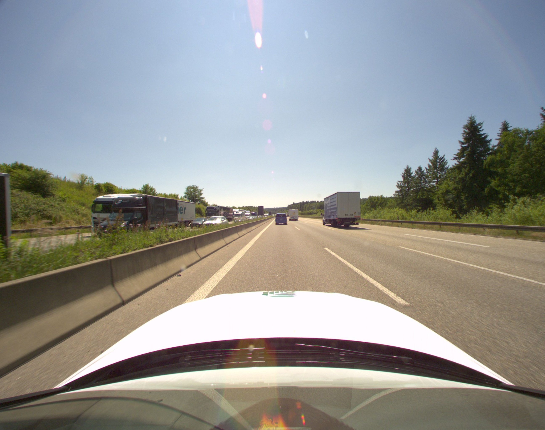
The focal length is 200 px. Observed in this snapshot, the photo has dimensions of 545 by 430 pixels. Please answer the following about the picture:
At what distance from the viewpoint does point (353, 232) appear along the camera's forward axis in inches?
682

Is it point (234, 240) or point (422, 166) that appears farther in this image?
point (422, 166)

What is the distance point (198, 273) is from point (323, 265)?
3550 mm

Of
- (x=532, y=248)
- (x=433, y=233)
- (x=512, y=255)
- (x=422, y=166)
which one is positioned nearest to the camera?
(x=512, y=255)

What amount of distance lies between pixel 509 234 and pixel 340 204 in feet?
38.9

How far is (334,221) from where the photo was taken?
24.8 meters

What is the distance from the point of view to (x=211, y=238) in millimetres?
8739

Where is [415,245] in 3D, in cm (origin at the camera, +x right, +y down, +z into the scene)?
(673, 151, 985)

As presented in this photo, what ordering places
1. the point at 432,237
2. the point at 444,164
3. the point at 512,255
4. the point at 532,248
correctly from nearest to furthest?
the point at 512,255
the point at 532,248
the point at 432,237
the point at 444,164

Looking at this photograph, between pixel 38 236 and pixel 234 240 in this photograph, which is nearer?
pixel 38 236

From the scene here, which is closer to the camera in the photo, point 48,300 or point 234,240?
point 48,300

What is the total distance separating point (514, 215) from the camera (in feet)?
53.6

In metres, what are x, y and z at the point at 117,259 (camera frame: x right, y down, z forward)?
(-2.85, 0.81, 3.67)

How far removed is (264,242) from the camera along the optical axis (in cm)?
1147

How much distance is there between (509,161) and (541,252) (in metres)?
54.2

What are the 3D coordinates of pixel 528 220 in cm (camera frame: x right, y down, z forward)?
(1918, 50, 1552)

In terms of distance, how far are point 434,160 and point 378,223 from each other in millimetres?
59210

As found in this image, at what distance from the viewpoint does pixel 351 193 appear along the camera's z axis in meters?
21.4

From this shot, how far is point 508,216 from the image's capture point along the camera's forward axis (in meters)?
16.5

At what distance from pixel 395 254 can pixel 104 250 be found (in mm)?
8729

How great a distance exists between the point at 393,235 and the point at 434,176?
70893 millimetres

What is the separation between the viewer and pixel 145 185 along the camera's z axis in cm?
4226

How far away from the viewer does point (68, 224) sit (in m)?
3.67
